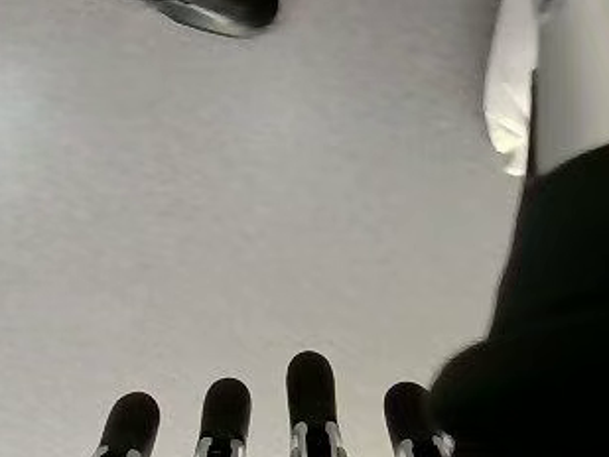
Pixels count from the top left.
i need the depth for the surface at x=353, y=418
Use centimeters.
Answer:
63.6 centimeters
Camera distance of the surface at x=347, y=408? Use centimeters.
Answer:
63.2 centimeters
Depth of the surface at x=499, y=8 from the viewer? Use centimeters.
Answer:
55.3 centimeters
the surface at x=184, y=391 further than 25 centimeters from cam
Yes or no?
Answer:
yes
